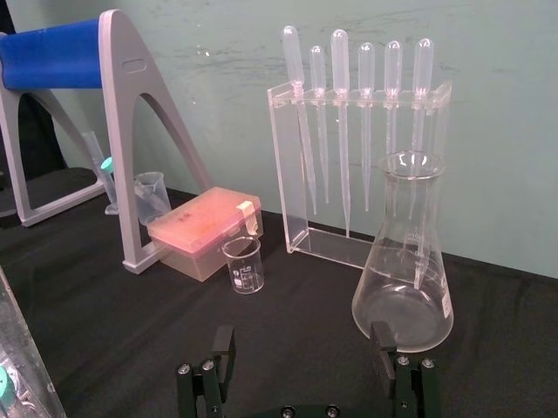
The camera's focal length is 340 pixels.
From the lens, the spot at 24,146 is about 82 cm away.
Comparing the spot at 531,283 and the spot at 452,159, the smaller distance from the camera belongs to the spot at 531,283.
The z-distance from the camera to the spot at 130,209 is 39 cm.
Of the spot at 389,169 and the spot at 469,296, the lower depth value goes to the spot at 389,169.
The spot at 85,393 appears at a camera distance of 28 cm.
The spot at 85,393 and the spot at 24,146 sit about 78 cm from each other.
The Euclidean distance from the spot at 469,296 to the spot at 452,159 measures 33 cm.
The real-world distance between the spot at 531,283 and the spot at 389,169 is approximately 21 cm.
